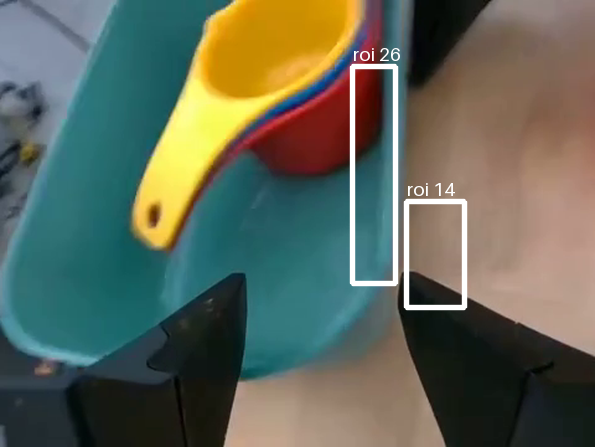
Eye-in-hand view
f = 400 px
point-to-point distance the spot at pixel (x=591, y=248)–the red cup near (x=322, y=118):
11.1 centimeters.
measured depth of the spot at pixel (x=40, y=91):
231.6 centimeters.
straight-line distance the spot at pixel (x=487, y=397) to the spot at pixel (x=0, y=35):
393.6 centimeters.
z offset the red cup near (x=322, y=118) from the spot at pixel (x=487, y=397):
9.7 centimeters.
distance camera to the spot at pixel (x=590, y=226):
15.0 centimeters.
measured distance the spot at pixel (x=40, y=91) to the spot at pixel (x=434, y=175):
275.9 centimeters.
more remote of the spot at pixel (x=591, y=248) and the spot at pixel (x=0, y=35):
The spot at pixel (x=0, y=35).
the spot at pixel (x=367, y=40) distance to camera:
16.0 centimeters.
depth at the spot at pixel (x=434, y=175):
18.4 centimeters.
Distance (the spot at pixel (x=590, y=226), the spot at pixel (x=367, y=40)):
11.0 centimeters.
